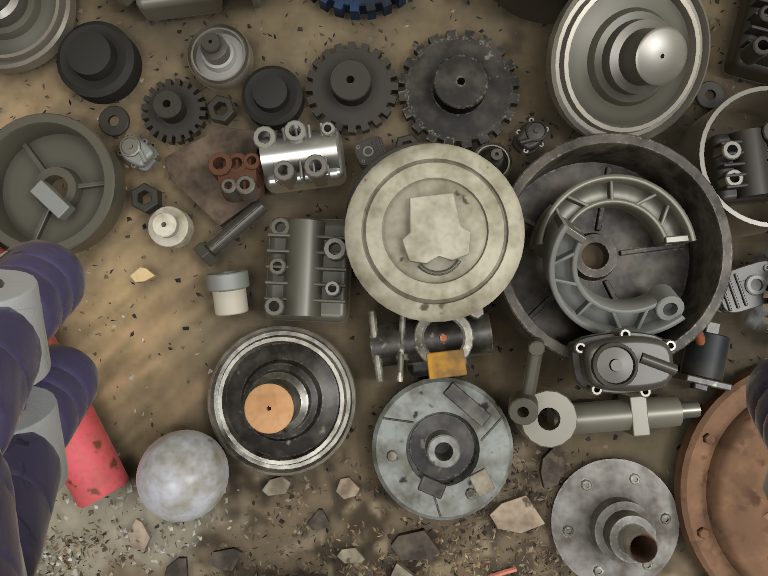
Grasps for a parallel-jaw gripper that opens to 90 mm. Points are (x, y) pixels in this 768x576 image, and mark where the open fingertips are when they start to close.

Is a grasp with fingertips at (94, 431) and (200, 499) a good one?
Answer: No

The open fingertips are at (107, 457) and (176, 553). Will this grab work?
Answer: No

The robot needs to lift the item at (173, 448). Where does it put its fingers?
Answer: [[154, 423], [220, 521]]

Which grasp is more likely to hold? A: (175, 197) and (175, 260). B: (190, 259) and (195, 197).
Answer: A

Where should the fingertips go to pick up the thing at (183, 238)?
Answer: [[158, 260], [186, 197]]

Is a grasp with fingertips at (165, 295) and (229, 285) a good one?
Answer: No

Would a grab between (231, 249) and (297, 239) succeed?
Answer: No

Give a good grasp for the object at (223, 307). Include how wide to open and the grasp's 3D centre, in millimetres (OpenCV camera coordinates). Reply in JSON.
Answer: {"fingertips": [[199, 299], [267, 291]], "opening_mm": 50, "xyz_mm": [-112, 6, 465]}

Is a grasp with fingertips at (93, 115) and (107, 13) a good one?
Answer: Yes

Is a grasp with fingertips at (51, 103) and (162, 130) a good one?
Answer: No

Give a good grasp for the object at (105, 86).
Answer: [[44, 58], [155, 82]]

